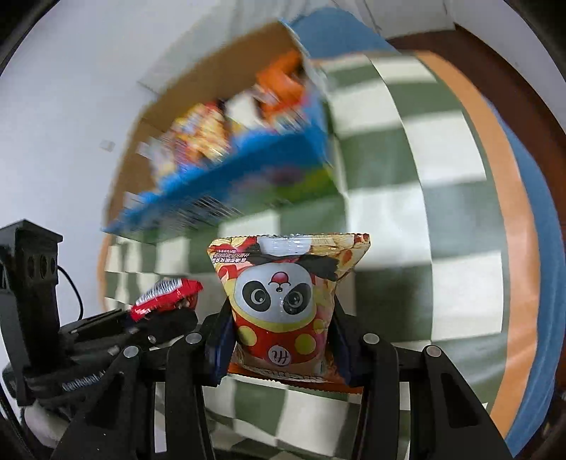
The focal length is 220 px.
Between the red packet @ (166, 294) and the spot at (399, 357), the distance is 115 millimetres.
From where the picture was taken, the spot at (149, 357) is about 66 millimetres away.
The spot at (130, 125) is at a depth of 1100 millimetres.
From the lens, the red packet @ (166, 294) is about 104 millimetres away.
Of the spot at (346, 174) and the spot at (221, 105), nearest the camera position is the spot at (346, 174).
